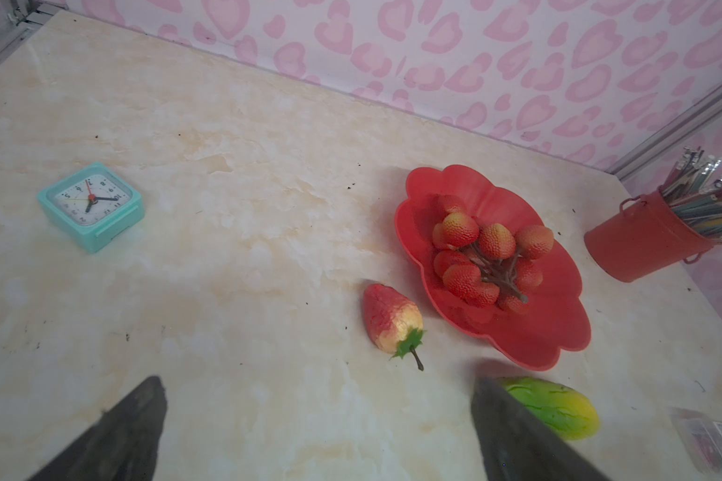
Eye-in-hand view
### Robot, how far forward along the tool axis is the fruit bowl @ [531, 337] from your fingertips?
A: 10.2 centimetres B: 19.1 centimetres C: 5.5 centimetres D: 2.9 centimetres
B

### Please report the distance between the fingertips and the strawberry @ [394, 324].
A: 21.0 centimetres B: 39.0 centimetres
A

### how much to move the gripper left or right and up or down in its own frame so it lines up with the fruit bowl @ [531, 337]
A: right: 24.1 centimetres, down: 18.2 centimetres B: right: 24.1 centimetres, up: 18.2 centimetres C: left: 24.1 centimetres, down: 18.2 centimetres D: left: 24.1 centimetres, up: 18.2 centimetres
A

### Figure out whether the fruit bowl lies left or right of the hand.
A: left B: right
B

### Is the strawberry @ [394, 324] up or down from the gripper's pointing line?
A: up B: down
B

